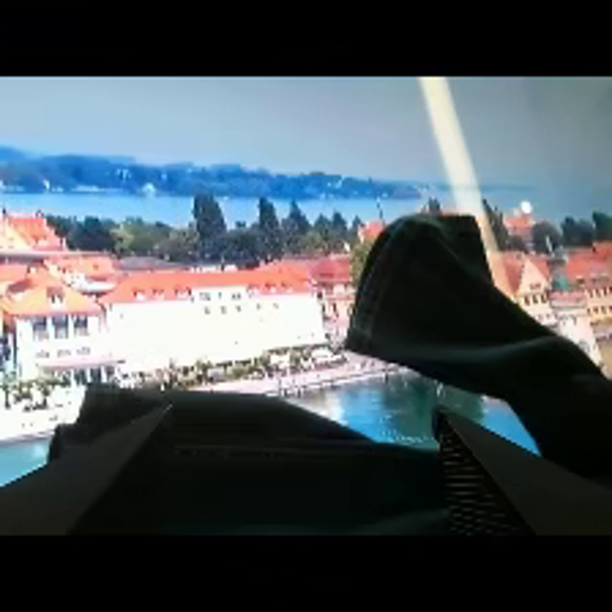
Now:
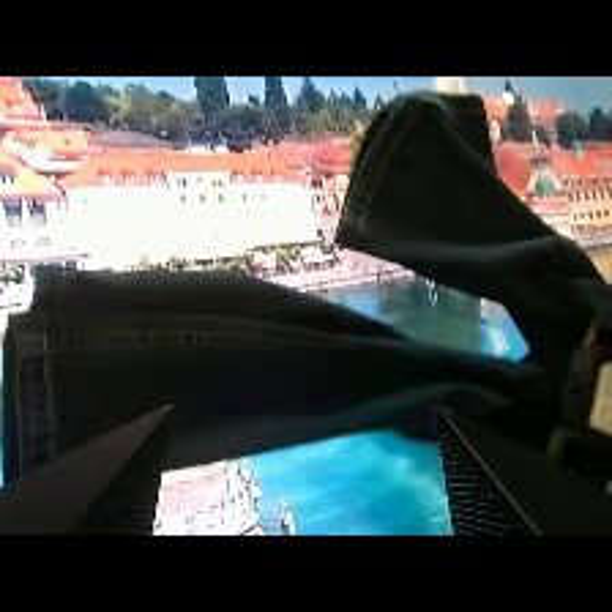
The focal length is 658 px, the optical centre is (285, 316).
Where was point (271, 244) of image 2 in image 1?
[285, 347]
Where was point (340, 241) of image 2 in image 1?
[350, 347]
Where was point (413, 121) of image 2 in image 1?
[410, 237]
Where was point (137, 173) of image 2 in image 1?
[167, 290]
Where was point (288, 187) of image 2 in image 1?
[298, 297]
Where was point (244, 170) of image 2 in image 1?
[259, 284]
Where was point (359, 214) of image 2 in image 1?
[366, 323]
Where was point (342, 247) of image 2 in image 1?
[350, 350]
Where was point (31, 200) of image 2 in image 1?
[76, 316]
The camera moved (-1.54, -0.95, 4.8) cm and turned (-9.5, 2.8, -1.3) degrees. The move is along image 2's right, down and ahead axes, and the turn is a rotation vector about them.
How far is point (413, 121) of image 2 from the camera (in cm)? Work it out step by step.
In image 1: (410, 237)
Lens distortion: small
Without the rotation = (410, 237) rotated by (9.5, -2.8, 1.3) degrees = (384, 127)
Disparity in x = 384 − 413 = -29 px
Pixels from centre = 384 − 285 = 99 px
Depth = (focal length × move right − pixels from centre × move ahead) ÷ disparity = (658 × (-1.54) − 99 × 4.8) ÷ (-29) = (-1013.32 − 475.2) ÷ (-29) = -1488.52 ÷ (-29) = 51.3 cm
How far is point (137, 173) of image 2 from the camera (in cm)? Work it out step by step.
In image 1: (167, 290)
Lens distortion: small
Without the rotation = (167, 290) rotated by (9.5, -2.8, 1.3) degrees = (132, 175)
Disparity in x = 132 − 137 = -5 px, too small to triangulate
Depth by eye ≈ 42.9 cm
